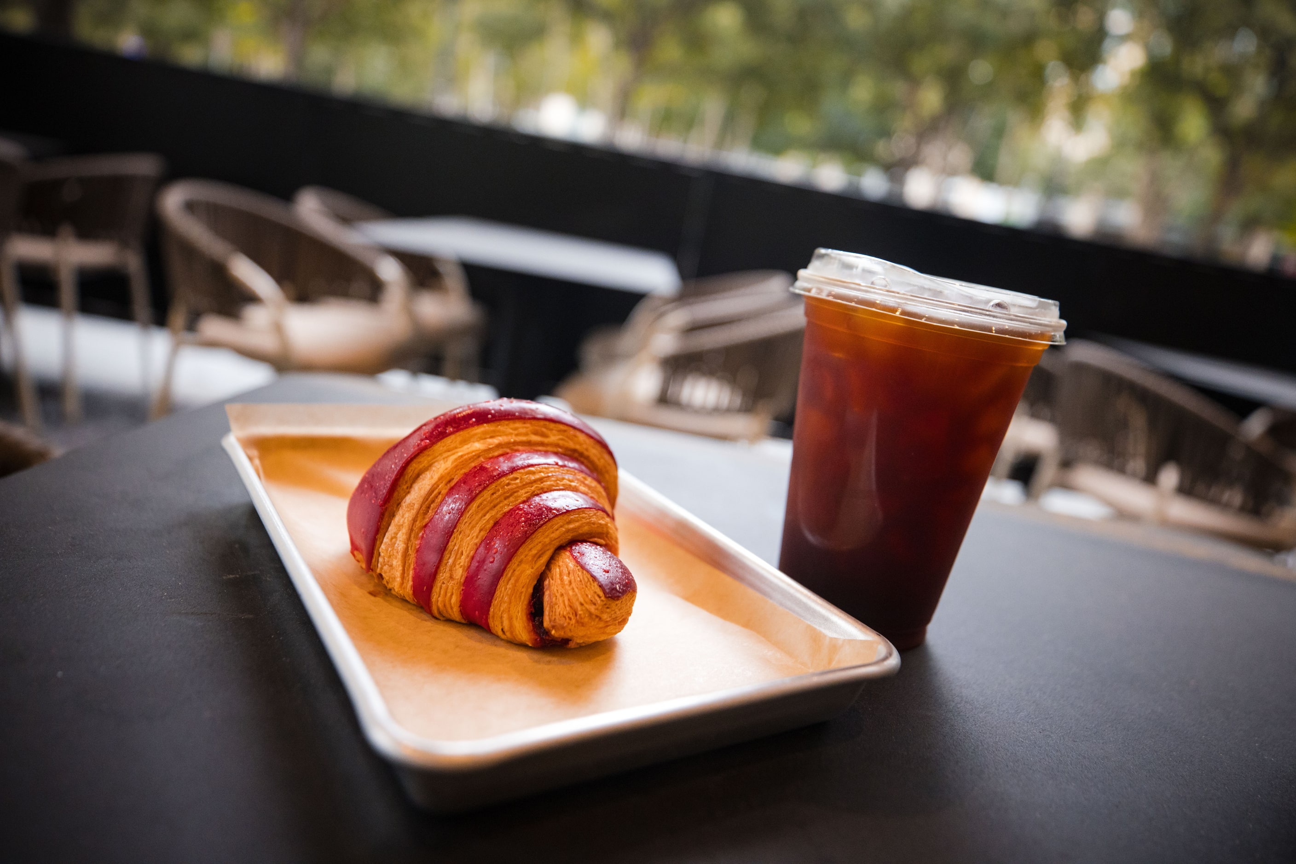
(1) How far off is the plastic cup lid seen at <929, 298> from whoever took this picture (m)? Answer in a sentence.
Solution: The estimated depth of the plastic cup lid seen at <929, 298> from the camera is 0.424 m.
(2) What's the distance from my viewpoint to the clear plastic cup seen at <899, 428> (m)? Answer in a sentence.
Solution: Seen from the camera, the clear plastic cup seen at <899, 428> lies at a depth of 0.435 m.
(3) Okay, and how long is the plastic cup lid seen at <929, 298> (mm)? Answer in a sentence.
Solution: At full length, the plastic cup lid seen at <929, 298> measures close to 98 mm.
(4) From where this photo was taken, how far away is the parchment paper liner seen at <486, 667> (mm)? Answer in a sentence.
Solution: Relative to the camera, the parchment paper liner seen at <486, 667> sits at a depth of 379 mm.
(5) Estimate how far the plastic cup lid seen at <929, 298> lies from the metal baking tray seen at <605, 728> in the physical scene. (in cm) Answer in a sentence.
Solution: Measured point to point, the metal baking tray seen at <605, 728> and the plastic cup lid seen at <929, 298> are 20.1 cm apart.
